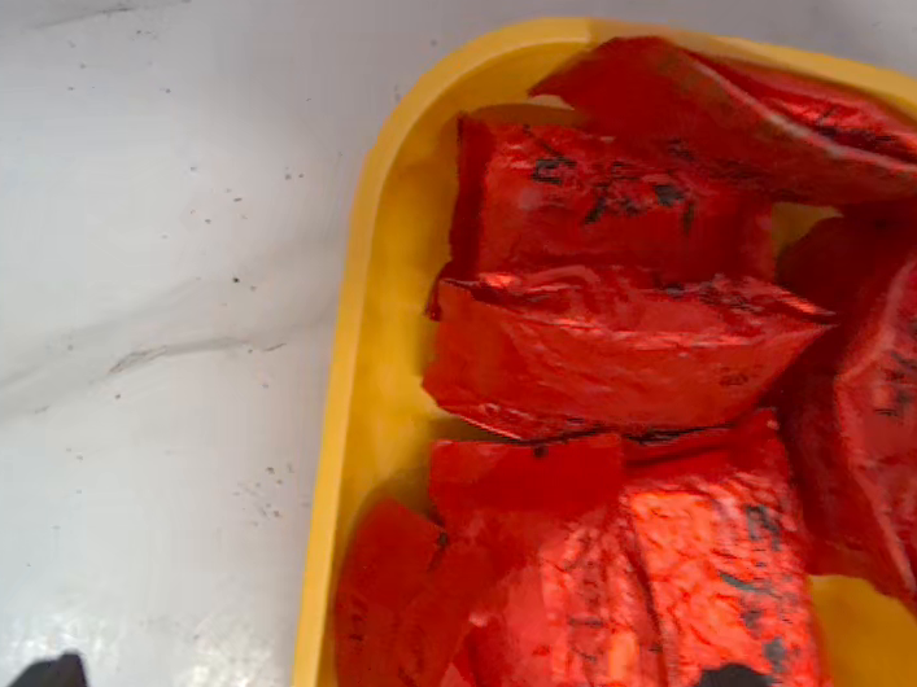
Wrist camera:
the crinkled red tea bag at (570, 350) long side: 9 cm.
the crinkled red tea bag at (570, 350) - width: 4 cm.
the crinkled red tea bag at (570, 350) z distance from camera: 21 cm.
